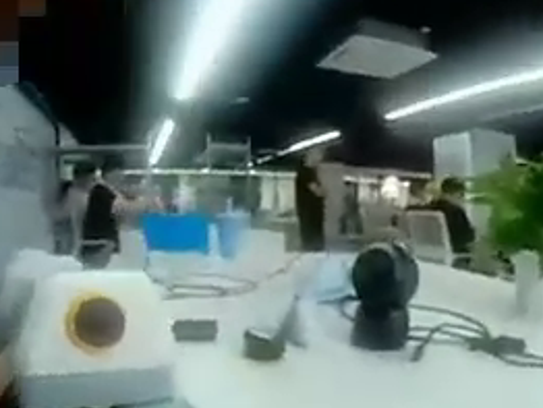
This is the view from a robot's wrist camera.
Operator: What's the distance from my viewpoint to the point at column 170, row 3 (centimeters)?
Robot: about 330.5 centimeters
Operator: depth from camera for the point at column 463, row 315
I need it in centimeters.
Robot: about 75.3 centimeters
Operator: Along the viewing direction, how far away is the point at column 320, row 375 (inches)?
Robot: about 17.8 inches
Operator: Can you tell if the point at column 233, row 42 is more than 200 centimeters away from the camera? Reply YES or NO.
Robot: YES
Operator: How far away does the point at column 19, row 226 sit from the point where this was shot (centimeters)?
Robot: about 122.3 centimeters
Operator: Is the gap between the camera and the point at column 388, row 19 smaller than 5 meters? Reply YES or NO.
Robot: YES
